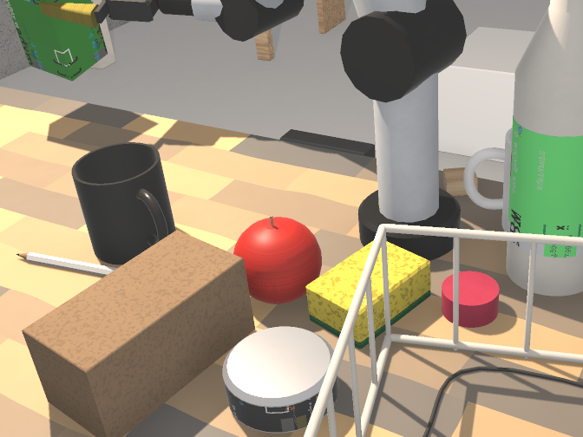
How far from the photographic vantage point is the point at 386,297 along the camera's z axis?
625 mm

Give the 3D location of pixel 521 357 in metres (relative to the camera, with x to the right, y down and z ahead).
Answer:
(0.177, 0.107, 0.620)

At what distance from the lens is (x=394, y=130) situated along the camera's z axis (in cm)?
68.5

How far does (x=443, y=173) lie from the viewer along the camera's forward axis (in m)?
0.840

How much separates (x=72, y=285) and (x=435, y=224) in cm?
34.7

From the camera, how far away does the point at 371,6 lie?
639 millimetres

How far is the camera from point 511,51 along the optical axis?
2704mm

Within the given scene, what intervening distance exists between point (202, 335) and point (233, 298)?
4.0 centimetres

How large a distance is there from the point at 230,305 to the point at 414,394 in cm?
16.0

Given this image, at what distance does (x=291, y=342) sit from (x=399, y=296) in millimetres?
106

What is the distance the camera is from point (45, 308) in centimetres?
73.8

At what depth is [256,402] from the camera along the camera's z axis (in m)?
0.564

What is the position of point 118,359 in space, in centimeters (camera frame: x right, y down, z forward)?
(-12.2, 10.0, 56.6)

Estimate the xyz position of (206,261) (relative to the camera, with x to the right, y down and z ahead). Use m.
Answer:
(-0.068, 0.034, 0.642)

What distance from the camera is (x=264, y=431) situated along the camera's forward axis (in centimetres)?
57.7

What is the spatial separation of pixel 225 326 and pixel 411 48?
26.4cm

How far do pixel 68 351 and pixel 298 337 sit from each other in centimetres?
17.0

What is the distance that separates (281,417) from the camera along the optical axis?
56.7 centimetres
